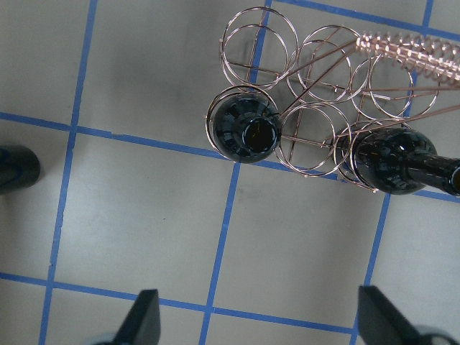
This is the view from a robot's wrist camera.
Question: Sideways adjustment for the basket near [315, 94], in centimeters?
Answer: right by 11.1 cm

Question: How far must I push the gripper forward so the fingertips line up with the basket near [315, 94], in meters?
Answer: 0.345 m

